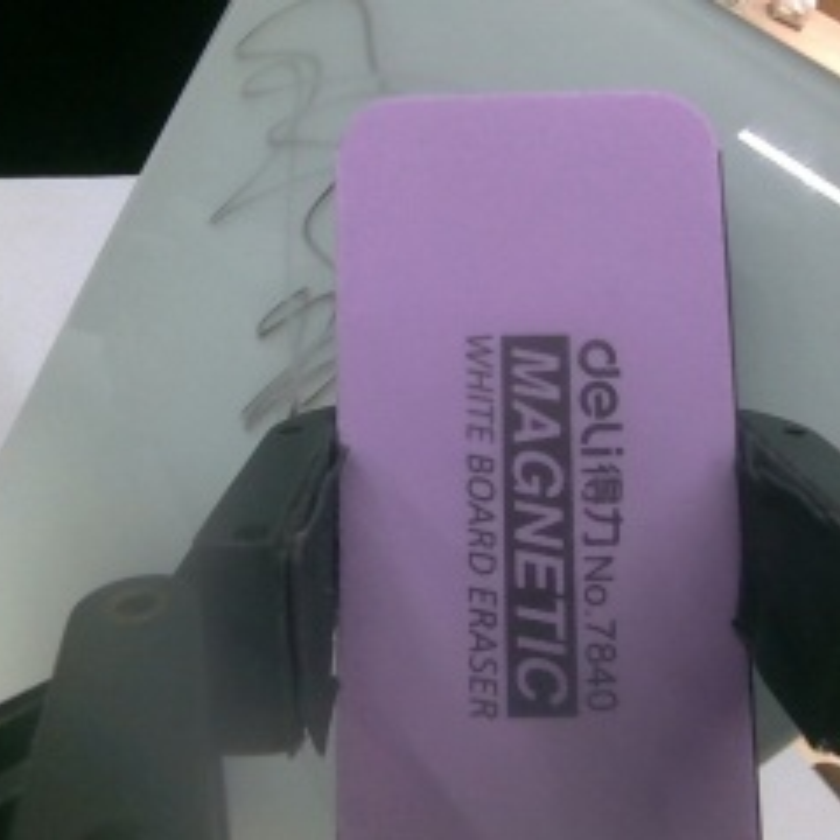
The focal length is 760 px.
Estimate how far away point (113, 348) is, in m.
0.223
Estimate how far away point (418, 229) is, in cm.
9.5
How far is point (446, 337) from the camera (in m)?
0.094
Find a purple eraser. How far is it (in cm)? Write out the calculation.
Position in the image: (544, 722)
Edge pixels: (344, 467), (733, 467)
Apparent size = 733 - 344 = 389 px
Physical size ≈ 4.7 cm
Depth = focal length * physical size / apparent size = 760 * 4.7 / 389 = 9.2 cm
